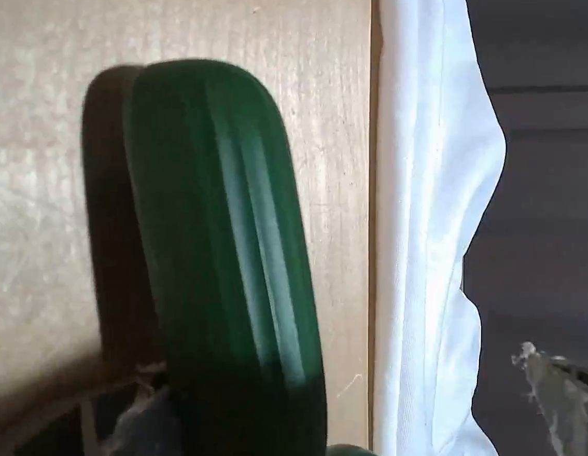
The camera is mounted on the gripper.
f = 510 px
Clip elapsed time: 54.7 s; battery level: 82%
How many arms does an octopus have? Eight arms
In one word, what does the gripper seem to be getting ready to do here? Grasping
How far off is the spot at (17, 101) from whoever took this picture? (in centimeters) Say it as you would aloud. Eight centimetres.
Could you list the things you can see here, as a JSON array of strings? ["long dark green rounded object", "pale wooden surface", "white cloth", "dark surface with lines", "gripper fingertips"]
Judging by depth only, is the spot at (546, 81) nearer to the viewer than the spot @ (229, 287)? Nope.
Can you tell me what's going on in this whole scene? A long, dark green object with a rounded end and a shiny ridged surface lies on a pale wooden surface, casting a shadow to its left. White fabric runs along the right side of the wood, with a dark, lined surface beyond it. Worn-looking gripper tips poke in near the bottom corners.
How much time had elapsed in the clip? 54.7 seconds
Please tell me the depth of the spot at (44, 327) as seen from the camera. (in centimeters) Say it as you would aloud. Nine centimetres.
